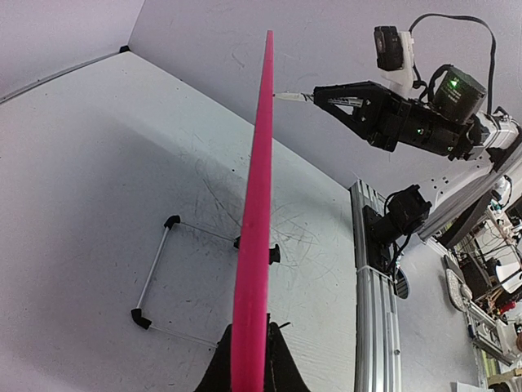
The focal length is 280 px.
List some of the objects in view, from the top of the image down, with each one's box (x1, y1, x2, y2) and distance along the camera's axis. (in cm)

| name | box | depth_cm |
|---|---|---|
| black plastic part | [374, 26, 404, 71] | 26.1 |
| black plastic part | [438, 192, 492, 248] | 94.3 |
| black plastic part | [164, 215, 181, 229] | 36.6 |
| black plastic part | [233, 236, 281, 265] | 40.5 |
| black plastic part | [130, 308, 152, 330] | 25.7 |

